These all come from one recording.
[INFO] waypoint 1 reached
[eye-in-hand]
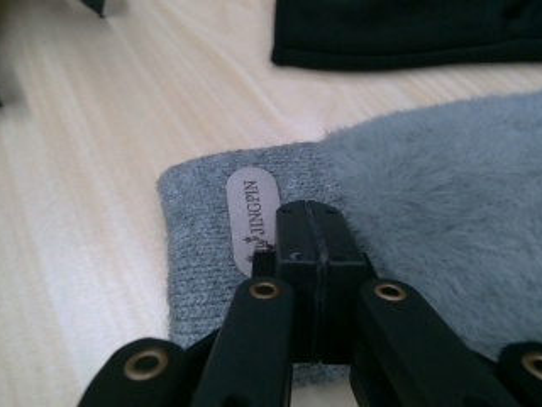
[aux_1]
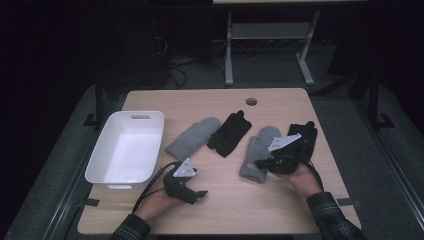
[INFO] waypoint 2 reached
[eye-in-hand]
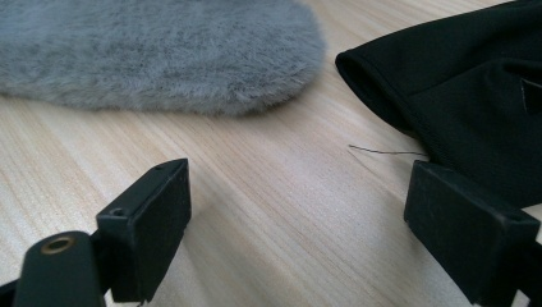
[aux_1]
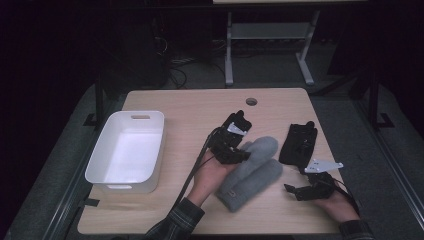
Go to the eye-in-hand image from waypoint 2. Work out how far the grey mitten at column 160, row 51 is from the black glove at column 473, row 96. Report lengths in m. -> As the crow flies, the grey mitten at column 160, row 51 to the black glove at column 473, row 96 is 0.134 m.
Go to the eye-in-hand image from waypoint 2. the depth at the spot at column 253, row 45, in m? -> The spot at column 253, row 45 is at a depth of 0.123 m.
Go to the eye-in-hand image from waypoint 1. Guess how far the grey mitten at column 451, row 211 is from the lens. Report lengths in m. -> The distance between the camera and the grey mitten at column 451, row 211 comes out to 0.127 m.
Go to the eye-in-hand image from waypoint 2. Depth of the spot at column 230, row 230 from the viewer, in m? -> The estimated depth of the spot at column 230, row 230 from the camera is 0.103 m.
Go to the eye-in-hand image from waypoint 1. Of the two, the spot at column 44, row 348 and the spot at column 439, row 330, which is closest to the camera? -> Of the spot at column 44, row 348 and the spot at column 439, row 330, the camera is closer to the spot at column 439, row 330.
